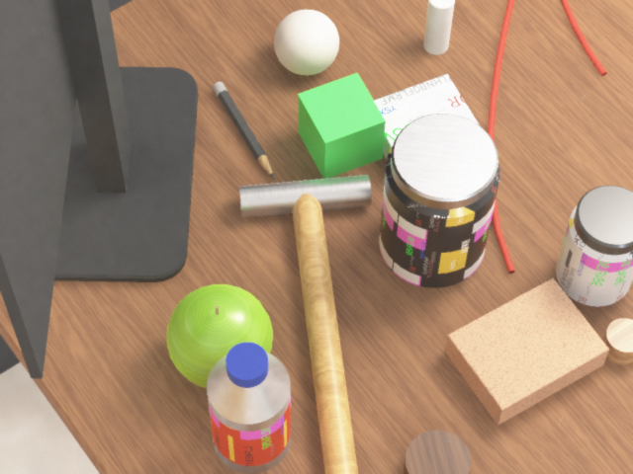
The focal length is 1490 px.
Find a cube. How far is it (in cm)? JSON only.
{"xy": [340, 125], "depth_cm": 125.2}
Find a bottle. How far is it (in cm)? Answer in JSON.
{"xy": [249, 409], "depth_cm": 106.4}
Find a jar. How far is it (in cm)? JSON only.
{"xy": [438, 199], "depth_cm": 112.2}
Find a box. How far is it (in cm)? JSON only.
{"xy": [525, 351], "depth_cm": 117.3}
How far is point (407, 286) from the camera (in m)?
1.236
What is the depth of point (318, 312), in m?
1.193
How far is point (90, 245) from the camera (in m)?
1.242
